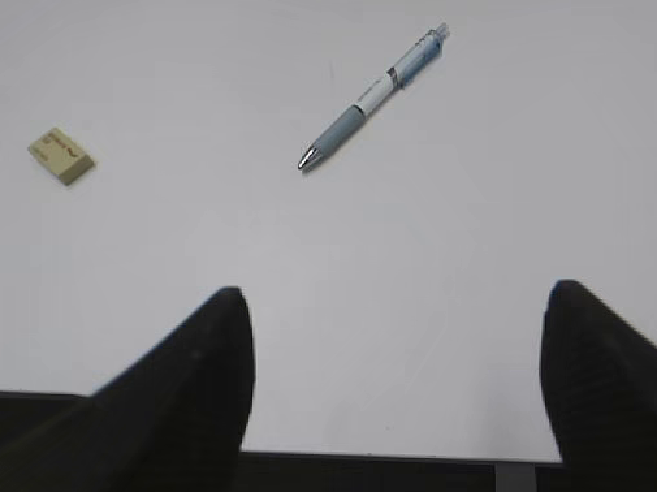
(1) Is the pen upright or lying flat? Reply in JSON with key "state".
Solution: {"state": "lying flat"}
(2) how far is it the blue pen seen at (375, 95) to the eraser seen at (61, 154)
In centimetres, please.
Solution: 18.7 cm
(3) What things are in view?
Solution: A pen and a small tan block are on a white surface, with two dark gripper fingers at the edges.
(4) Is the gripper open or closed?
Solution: It is open.
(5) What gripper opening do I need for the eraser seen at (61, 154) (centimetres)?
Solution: 2.3 cm
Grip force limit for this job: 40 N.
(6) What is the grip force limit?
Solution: The grip force limit is 40 N.
